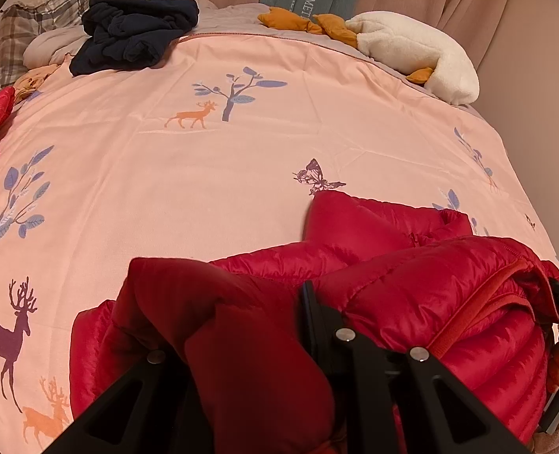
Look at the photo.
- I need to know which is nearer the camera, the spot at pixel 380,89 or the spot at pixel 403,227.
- The spot at pixel 403,227.
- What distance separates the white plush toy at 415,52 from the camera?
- 484 millimeters.
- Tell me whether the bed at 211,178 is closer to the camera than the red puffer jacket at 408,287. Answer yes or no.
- No.
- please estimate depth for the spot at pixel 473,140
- 525 millimeters.
